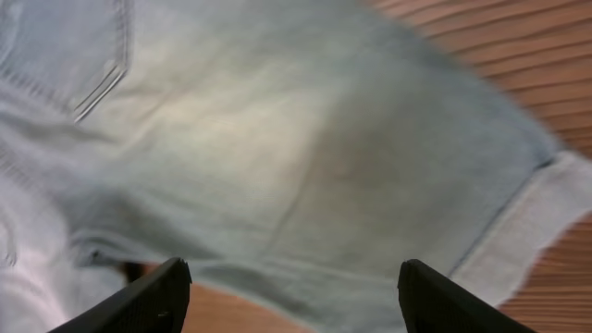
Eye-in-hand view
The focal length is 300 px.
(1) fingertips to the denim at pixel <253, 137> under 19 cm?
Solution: Yes.
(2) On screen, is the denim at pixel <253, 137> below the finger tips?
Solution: No.
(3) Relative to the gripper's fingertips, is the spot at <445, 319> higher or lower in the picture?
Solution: Lower.
